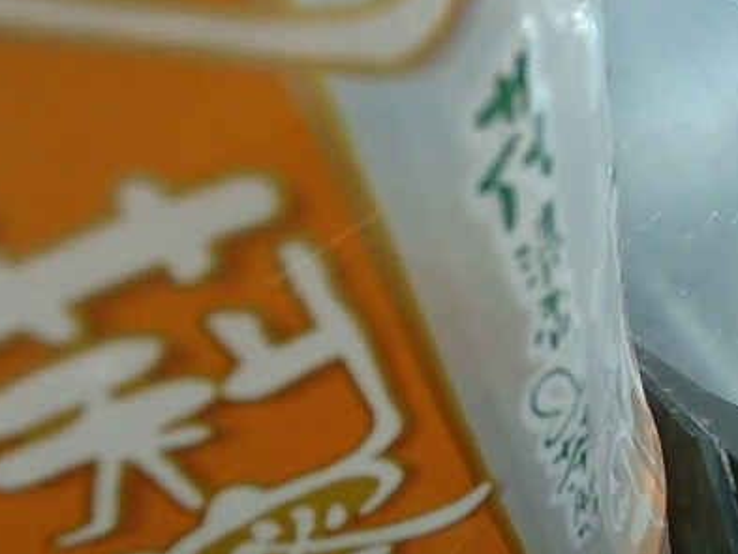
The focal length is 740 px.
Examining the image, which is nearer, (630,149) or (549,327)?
(549,327)

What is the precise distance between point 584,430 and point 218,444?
0.036 m

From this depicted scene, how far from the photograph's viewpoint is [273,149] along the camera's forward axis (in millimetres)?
52

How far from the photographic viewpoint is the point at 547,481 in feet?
0.234

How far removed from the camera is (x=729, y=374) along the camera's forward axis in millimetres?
413

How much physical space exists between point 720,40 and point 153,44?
668mm

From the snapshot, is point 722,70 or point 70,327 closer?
point 70,327

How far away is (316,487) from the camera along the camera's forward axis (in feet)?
0.204

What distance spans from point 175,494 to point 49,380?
0.013 meters

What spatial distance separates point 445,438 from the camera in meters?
0.064

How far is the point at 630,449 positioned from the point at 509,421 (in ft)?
0.074

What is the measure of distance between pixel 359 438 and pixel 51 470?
0.89 inches

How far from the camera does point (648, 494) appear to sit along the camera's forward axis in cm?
8.4

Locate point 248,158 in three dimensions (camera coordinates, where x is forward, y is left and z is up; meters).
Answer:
(0.051, 0.008, 0.008)

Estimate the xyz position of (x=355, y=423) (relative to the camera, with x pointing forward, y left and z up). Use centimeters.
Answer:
(6.1, 0.1, -1.2)

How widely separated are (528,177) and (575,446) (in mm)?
29

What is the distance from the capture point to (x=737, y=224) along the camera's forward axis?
478 mm

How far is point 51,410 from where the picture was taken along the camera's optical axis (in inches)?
2.13

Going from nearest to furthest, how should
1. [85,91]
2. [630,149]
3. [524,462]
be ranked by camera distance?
[85,91] → [524,462] → [630,149]

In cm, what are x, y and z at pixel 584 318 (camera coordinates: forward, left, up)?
(6.8, -2.0, -0.4)

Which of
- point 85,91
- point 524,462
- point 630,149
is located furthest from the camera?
point 630,149

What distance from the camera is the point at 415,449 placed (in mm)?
64

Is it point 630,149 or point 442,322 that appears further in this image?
point 630,149
